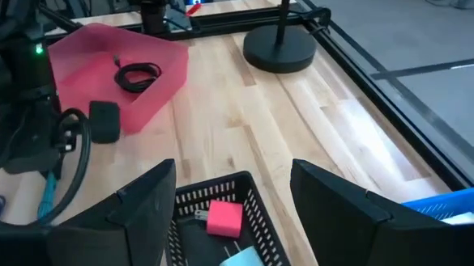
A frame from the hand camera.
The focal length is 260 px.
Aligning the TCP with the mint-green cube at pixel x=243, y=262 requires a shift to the right.
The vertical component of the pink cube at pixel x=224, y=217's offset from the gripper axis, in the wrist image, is 15.0 cm down.
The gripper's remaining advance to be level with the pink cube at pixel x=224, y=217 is 15.6 cm.
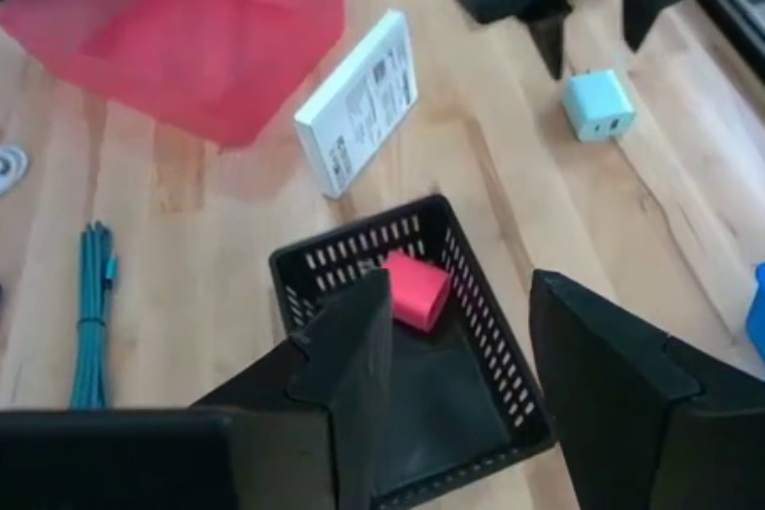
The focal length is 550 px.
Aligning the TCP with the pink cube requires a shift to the left.
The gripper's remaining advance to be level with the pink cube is 19.6 cm.
